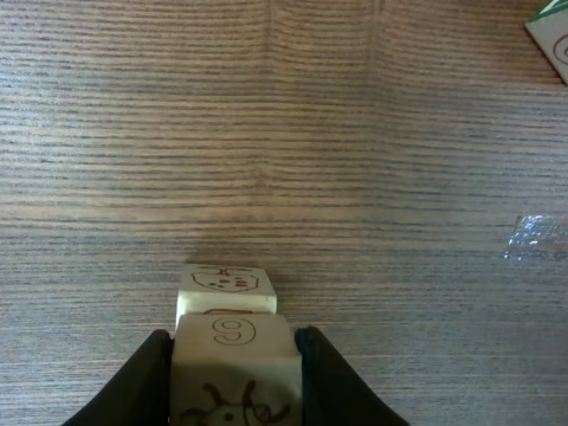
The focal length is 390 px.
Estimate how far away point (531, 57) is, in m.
0.138
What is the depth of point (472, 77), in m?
0.139
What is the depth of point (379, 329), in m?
0.154
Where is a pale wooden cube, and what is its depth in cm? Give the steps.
Position in the image: (237, 356)
Edges: (172, 370), (301, 370)
Size in the image = 301 - 172 = 129 px
Physical size ≈ 2.7 cm
Depth = focal length · physical size / size in the image = 390 · 2.7 / 129 = 8.2 cm
